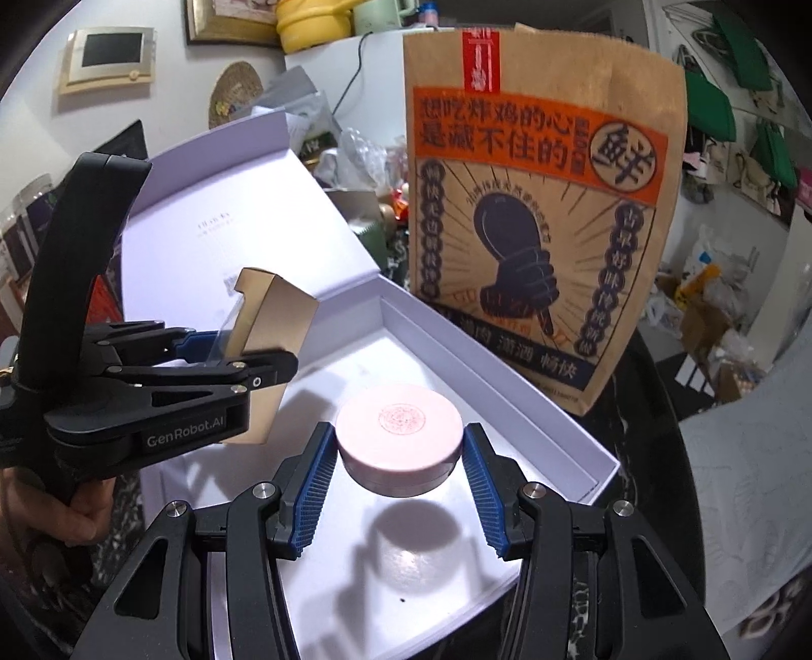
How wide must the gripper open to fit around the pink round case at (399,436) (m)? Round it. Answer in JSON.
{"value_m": 0.04}
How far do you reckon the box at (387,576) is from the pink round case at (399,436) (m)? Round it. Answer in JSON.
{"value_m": 0.10}
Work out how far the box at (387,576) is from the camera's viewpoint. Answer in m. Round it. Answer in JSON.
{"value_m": 0.14}
